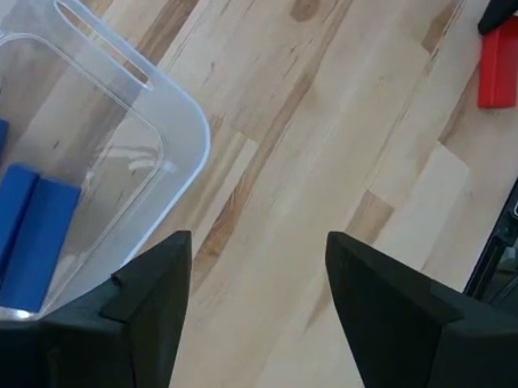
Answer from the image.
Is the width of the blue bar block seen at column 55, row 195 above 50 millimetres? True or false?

false

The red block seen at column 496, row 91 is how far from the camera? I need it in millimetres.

Estimated at 311 millimetres.

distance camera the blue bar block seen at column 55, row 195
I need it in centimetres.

Its depth is about 21.1 centimetres.

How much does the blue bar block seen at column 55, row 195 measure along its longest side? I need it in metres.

It's 0.075 metres long.

